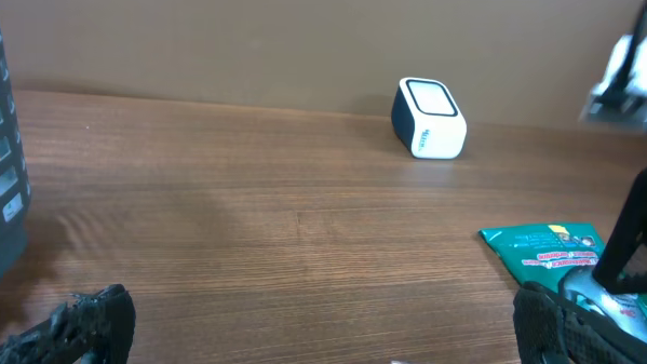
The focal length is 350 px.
point column 307, row 221 z-depth = 37.2cm
straight-line distance point column 274, row 68 to point column 138, row 119 = 21.9cm
point column 91, row 274 range from camera = 27.8cm
point column 380, row 265–point column 259, row 192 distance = 15.8cm
point column 274, row 68 camera range = 57.4cm
